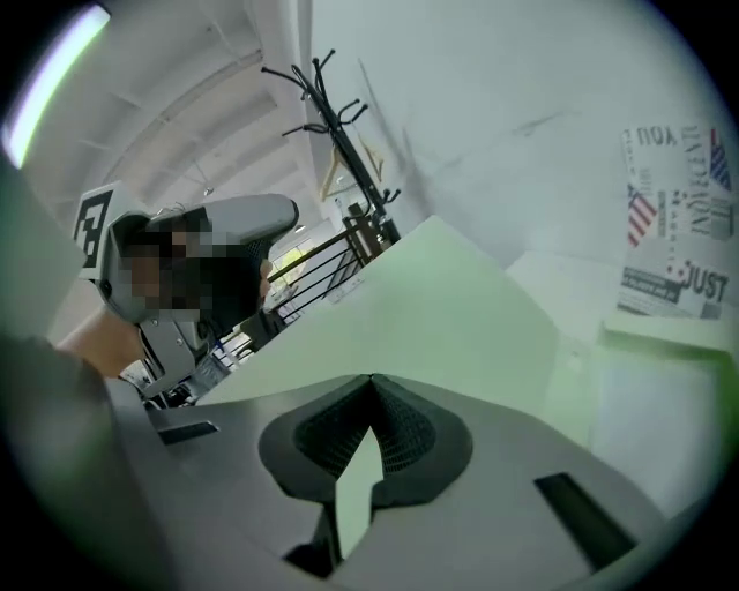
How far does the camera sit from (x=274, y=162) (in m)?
3.265

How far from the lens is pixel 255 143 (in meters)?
2.477

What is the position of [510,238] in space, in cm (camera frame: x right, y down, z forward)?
(40.7, -15.1, 40.8)

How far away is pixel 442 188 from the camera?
56.1 centimetres

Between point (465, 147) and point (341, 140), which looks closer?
point (465, 147)

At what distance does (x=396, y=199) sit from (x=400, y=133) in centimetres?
38.8

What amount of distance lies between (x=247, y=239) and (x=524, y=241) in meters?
0.578

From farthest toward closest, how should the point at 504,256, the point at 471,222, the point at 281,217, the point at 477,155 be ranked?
the point at 471,222 → the point at 504,256 → the point at 477,155 → the point at 281,217

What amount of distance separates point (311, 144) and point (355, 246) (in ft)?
4.764

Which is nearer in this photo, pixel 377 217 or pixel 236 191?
pixel 377 217

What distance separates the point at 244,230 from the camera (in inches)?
3.89

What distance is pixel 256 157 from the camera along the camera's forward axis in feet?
9.314

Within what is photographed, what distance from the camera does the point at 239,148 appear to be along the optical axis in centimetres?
233.7

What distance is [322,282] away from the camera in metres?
2.451

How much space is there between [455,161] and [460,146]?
0.054m

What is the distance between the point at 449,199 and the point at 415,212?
0.285 m

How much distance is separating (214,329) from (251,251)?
7.7 centimetres

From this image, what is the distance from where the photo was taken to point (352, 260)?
8.278 ft

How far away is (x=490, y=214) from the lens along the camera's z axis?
43.5cm

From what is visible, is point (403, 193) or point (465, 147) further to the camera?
point (403, 193)

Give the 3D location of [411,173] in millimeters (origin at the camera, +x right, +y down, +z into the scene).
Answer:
(188, -511, 666)

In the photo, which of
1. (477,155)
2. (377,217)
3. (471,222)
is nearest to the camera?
(477,155)

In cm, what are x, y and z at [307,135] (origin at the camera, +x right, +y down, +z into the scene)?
(-68.6, -176.0, 153.0)
